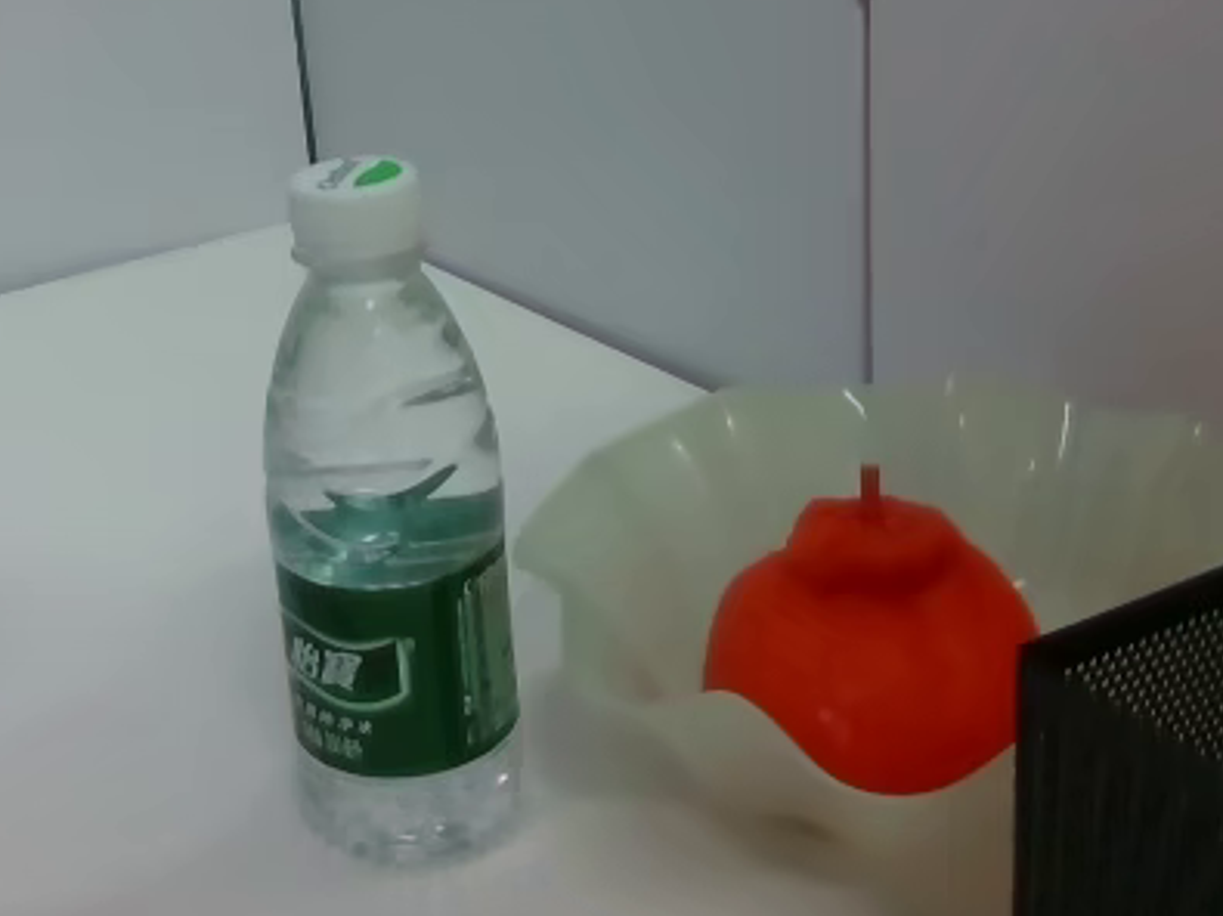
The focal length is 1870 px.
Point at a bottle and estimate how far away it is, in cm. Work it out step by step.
Position in the image: (394, 561)
Opposite edges: (360, 160), (412, 860)
Size in pixels = sqrt((412 - 360)**2 + (860 - 160)**2) = 702 px
True size ~ 18.2 cm
Distance = focal length * true size / size in pixels = 1870 * 18.2 / 702 = 48.5 cm
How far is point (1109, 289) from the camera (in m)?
0.568
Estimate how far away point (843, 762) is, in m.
0.465
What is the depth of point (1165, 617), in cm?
36.8
